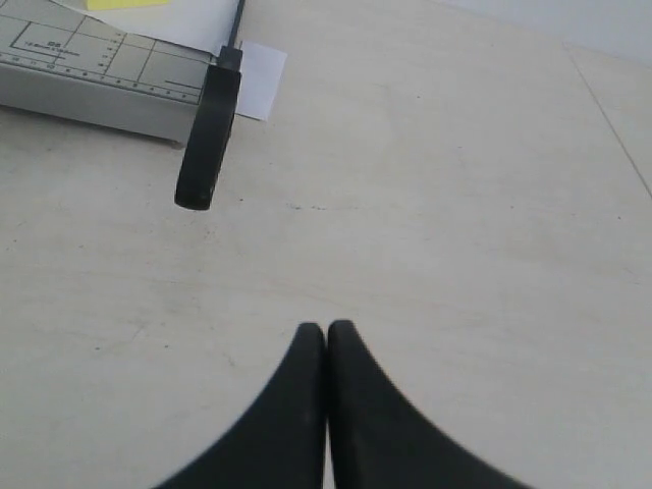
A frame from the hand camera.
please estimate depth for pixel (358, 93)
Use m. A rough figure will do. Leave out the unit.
0.45
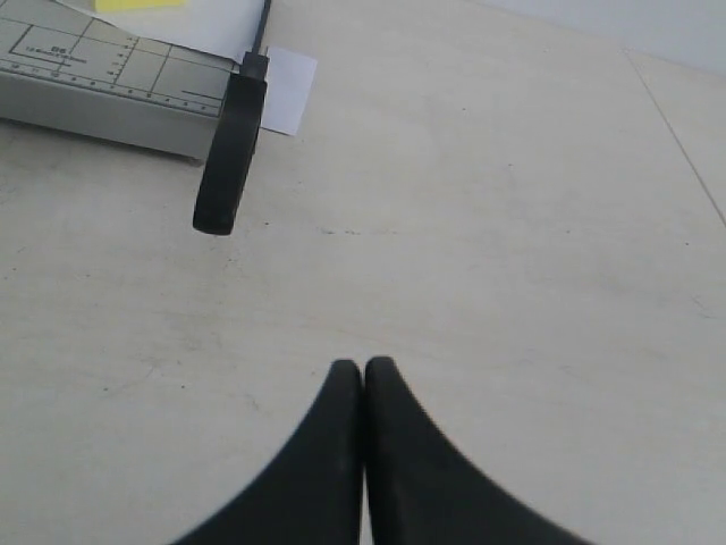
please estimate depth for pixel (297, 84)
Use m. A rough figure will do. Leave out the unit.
0.43
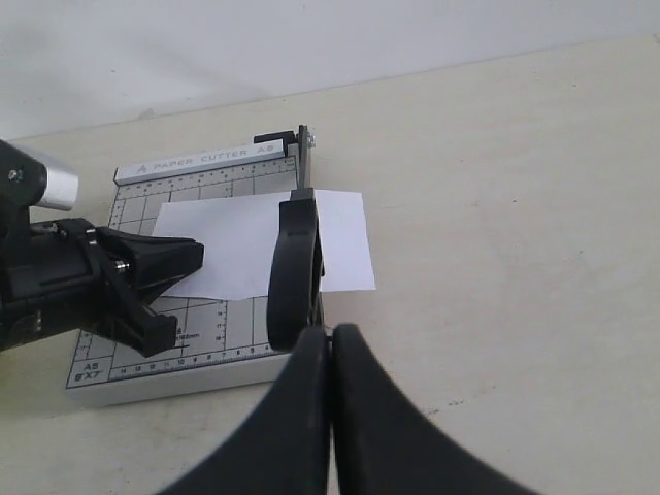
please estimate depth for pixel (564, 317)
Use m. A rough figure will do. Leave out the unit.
0.37
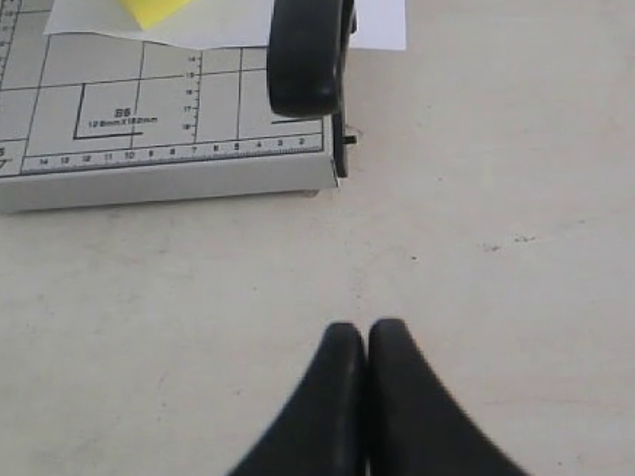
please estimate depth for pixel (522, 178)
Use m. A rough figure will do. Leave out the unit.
0.34
